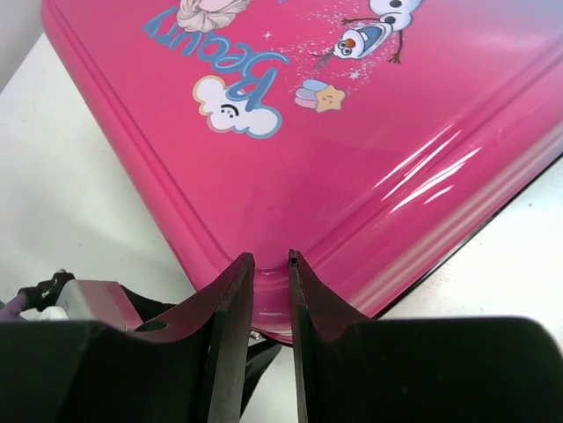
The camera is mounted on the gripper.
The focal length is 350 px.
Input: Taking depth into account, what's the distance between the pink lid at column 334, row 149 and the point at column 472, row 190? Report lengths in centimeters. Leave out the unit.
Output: 6.6
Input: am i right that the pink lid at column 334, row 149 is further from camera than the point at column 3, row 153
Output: Nope
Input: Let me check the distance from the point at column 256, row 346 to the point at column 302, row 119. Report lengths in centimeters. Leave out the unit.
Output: 17.4
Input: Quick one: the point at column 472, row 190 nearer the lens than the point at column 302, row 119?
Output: Yep
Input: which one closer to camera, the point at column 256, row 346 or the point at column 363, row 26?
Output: point at column 363, row 26
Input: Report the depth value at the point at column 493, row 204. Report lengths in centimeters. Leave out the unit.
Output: 17.7
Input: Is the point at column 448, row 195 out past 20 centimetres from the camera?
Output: Nope
